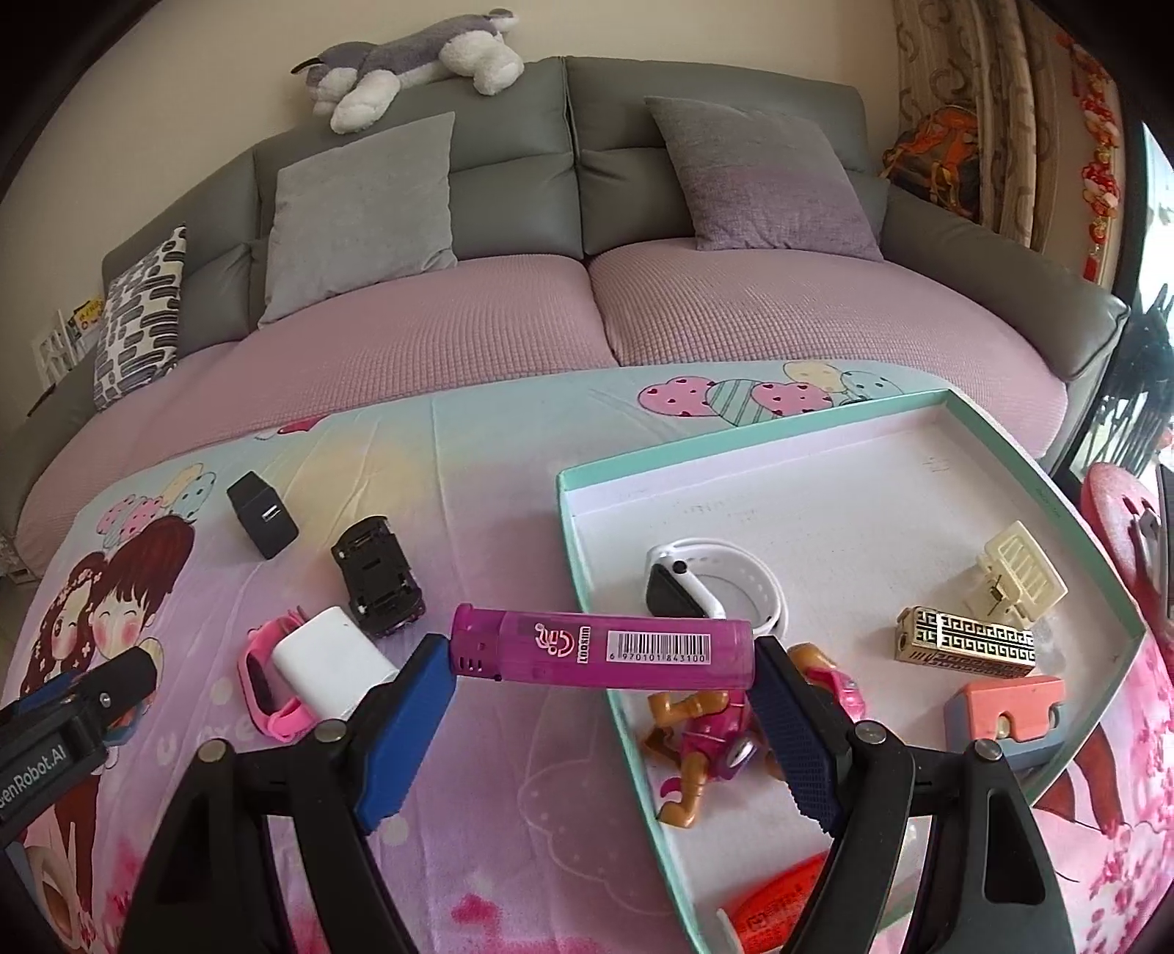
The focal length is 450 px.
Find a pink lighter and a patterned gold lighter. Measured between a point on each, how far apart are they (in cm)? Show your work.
Pink lighter: at (602, 646), depth ≈ 11.0 cm
Patterned gold lighter: at (964, 638), depth ≈ 14.4 cm
Gap in the image plane ≈ 16.2 cm
Depth gap = 14.4 - 11.0 = 3.4 cm
Total distance = sqrt(gap in the image plane^2 + depth gap^2) = sqrt(16.2^2 + 3.4^2) = 16.6 cm
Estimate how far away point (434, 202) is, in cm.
63.2
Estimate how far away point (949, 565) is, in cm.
18.8
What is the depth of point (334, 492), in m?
0.271
